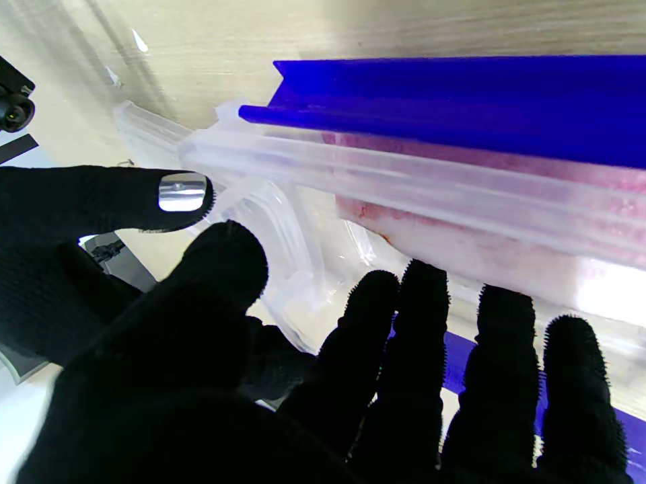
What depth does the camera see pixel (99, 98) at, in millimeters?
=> 309 millimeters
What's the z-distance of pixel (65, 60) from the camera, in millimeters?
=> 304 millimeters
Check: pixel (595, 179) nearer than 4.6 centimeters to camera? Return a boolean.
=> false
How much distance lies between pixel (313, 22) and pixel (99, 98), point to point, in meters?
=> 0.247 meters
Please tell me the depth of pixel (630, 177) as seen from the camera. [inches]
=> 2.7 inches
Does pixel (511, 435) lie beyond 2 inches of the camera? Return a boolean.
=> true
